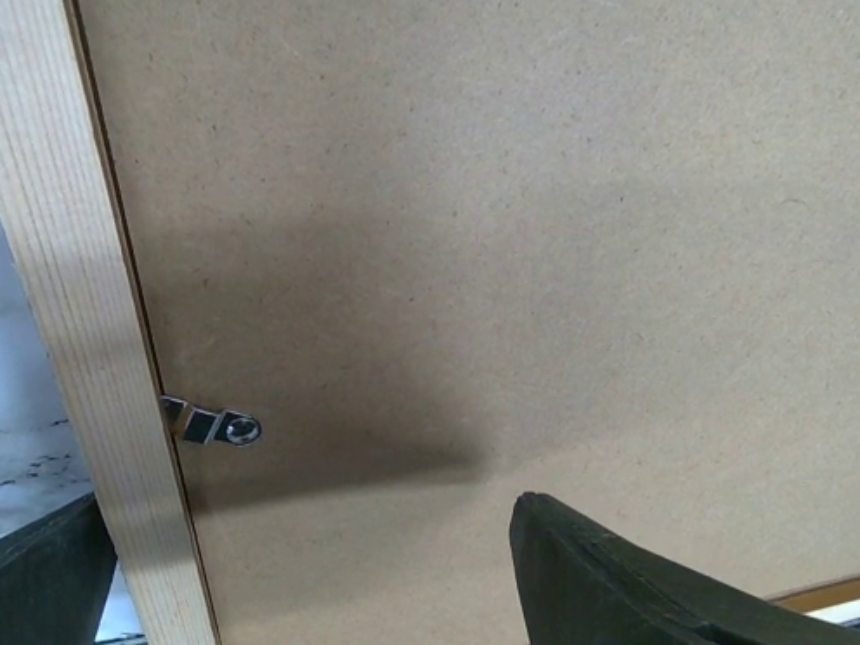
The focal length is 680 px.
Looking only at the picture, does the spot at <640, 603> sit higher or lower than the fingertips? In the picture, the spot at <640, 603> appears lower than the fingertips.
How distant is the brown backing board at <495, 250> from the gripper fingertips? About 6.5 centimetres straight-line.
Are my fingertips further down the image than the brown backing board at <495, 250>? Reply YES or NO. YES.
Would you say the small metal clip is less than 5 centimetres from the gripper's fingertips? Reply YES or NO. YES
